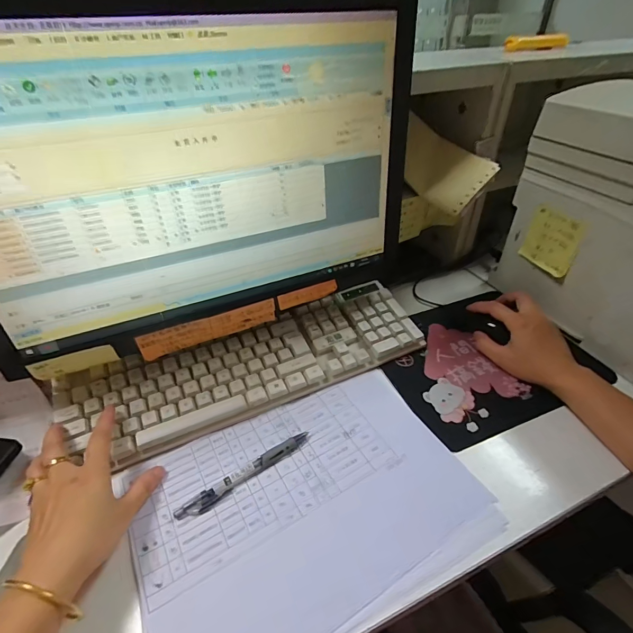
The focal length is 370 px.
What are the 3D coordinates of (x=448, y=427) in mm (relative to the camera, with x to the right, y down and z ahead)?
(141, 119, 401)

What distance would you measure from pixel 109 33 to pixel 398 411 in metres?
0.422

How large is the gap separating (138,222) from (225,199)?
82 mm

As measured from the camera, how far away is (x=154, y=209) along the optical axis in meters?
0.342

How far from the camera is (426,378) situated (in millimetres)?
461

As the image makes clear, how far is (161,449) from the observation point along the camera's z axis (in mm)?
386

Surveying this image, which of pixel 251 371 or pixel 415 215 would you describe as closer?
pixel 251 371

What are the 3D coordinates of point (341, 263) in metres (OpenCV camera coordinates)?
(0.030, -0.066, 0.463)

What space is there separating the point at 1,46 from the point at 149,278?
0.192 metres

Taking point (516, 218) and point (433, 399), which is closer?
point (433, 399)

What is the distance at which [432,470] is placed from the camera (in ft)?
1.201

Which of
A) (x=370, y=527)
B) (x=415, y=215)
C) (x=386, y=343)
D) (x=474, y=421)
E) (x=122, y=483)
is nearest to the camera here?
(x=370, y=527)

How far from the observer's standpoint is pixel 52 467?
0.323 meters

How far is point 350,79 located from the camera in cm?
35.6

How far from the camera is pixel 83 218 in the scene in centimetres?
32.1

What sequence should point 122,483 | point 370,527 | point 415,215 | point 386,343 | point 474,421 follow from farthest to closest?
point 415,215
point 386,343
point 474,421
point 122,483
point 370,527

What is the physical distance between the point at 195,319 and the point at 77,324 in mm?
111

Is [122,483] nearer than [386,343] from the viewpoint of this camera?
Yes

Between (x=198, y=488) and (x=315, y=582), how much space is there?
137 millimetres

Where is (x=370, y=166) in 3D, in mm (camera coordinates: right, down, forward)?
(60, -165, 412)

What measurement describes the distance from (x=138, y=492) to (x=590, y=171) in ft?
1.848

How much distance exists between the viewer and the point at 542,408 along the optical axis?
0.420m

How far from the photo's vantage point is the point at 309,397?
0.445 meters
